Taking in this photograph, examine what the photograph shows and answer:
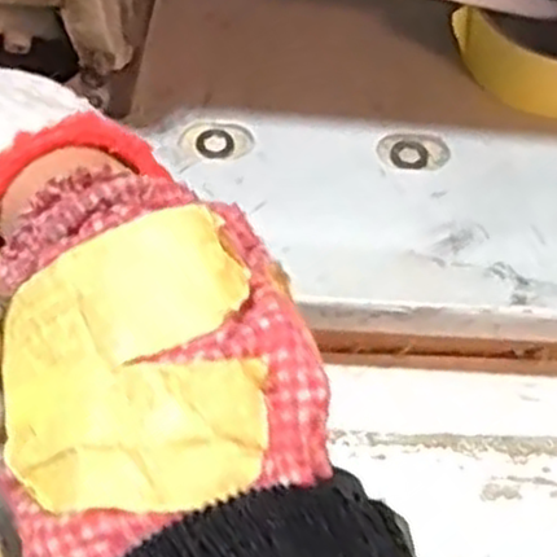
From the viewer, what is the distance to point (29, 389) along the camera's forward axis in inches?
8.28

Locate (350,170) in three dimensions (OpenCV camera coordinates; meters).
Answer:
(0.027, -0.041, 0.354)

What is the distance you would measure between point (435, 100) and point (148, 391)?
22.2cm

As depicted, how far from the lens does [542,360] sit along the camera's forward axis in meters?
0.37

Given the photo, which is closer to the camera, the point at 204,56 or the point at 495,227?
the point at 495,227

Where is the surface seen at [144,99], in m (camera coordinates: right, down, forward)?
(-0.053, -0.071, 0.368)

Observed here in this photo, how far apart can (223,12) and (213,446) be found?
25.1cm

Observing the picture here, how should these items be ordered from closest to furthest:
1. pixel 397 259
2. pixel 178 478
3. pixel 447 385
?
pixel 178 478 → pixel 397 259 → pixel 447 385

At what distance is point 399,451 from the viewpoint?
1.147ft

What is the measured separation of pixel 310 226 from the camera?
34.0 cm

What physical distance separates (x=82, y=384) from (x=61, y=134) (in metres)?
0.07

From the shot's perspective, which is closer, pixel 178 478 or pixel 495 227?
pixel 178 478

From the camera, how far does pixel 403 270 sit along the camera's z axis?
1.075 feet

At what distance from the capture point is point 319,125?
1.199 ft

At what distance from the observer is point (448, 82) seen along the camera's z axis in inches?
14.93

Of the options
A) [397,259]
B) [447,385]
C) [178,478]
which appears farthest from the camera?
[447,385]

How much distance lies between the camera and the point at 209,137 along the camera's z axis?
36.3 cm

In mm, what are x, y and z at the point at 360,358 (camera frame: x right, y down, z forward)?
(32, 31, 371)

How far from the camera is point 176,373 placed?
0.19 meters

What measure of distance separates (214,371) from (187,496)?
2.5 cm

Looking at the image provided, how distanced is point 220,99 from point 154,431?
0.673ft

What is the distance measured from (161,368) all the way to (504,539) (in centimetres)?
18.8
